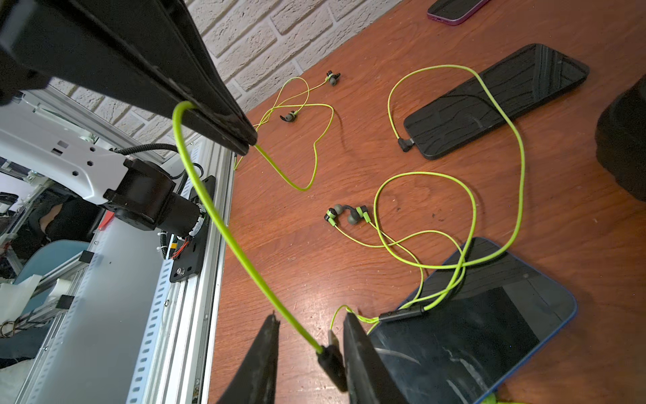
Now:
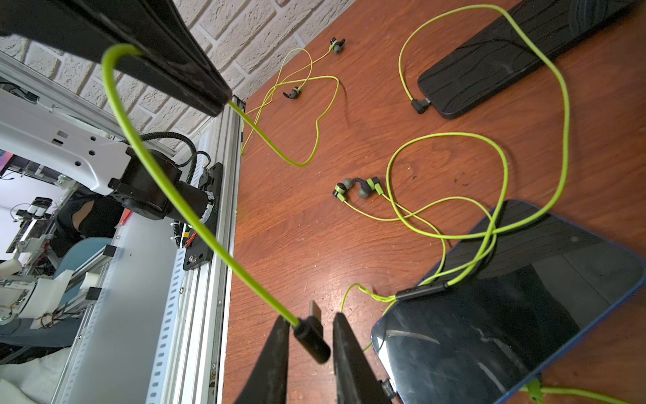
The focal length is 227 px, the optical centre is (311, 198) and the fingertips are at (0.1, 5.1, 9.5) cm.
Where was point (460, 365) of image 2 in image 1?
[432, 382]
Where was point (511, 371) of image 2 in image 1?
[473, 388]
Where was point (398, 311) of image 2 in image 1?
[380, 331]
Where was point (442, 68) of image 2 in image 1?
[425, 114]
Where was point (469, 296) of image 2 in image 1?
[441, 321]
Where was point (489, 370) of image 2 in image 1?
[456, 387]
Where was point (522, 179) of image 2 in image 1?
[487, 219]
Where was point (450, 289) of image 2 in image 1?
[426, 313]
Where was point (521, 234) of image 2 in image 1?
[485, 268]
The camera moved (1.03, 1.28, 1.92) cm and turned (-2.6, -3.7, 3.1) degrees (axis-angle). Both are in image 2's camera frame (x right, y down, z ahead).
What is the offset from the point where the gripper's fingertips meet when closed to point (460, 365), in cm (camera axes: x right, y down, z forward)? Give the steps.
In image 1: (432, 382)
Lens distortion: small
Corrected for the turn = (432, 382) rotated by (2.6, 3.7, -3.1) degrees = (457, 365)
Shift in x = 457 - 460 = -3 px, too small to triangulate
Estimated depth ≈ 13.7 cm
Right of the camera ≈ 9.0 cm
Down from the camera ≈ 9.4 cm
From the fingertips = (right, down, depth) - fingertips = (9.0, 9.4, 13.7) - (0.1, 5.1, 9.5) = (8.9, 4.3, 4.2) cm
Between the fingers? no
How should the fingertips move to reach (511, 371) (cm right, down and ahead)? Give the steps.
In image 1: (473, 388)
Lens distortion: small
Corrected for the turn = (473, 388) rotated by (2.6, 3.7, -3.1) degrees = (500, 371)
Shift in x = 500 - 511 = -11 px
Pixels from centre = 500 - 311 = 189 px
Depth = (focal length · move right - pixels from centre · move ahead) / shift = (227 · 1.03 - 189 · 1.92) / (-11) = (233.81 - 362.88) / (-11) = -129.07 / (-11) = 11.7 cm
Right of the camera ≈ 10.3 cm
Down from the camera ≈ 8.3 cm
From the fingertips = (right, down, depth) - fingertips = (10.3, 8.3, 11.7) - (0.1, 5.1, 9.5) = (10.2, 3.2, 2.2) cm
Between the fingers? no
